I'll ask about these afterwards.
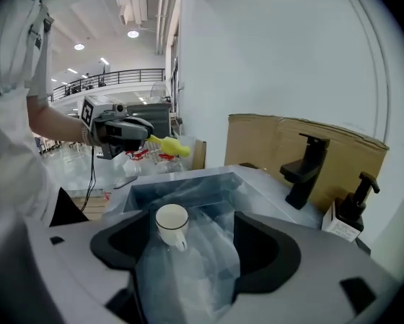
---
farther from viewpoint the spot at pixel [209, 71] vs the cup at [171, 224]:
the spot at pixel [209, 71]
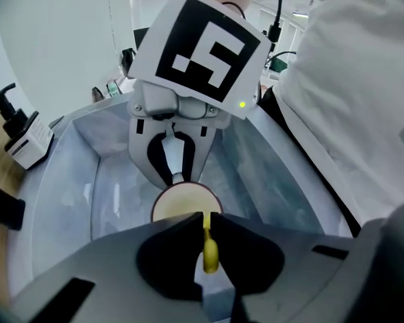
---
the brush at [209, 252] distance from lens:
58 mm
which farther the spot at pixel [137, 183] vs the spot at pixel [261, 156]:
the spot at pixel [137, 183]
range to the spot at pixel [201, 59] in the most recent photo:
70 mm
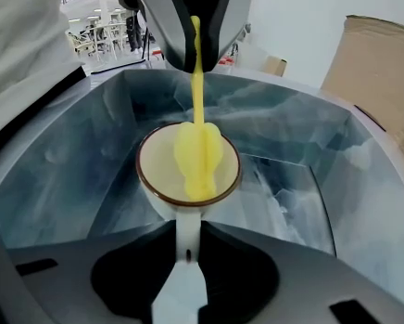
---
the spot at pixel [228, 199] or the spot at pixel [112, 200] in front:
the spot at pixel [112, 200]
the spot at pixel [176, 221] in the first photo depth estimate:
217 mm
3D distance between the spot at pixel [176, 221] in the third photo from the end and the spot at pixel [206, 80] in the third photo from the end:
1009 mm
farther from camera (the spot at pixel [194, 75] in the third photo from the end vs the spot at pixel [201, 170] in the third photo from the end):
the spot at pixel [194, 75] in the third photo from the end
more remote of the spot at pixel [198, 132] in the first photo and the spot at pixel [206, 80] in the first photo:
the spot at pixel [198, 132] in the first photo
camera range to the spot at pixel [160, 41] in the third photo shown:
69 mm
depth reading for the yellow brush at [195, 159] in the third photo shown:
107 mm
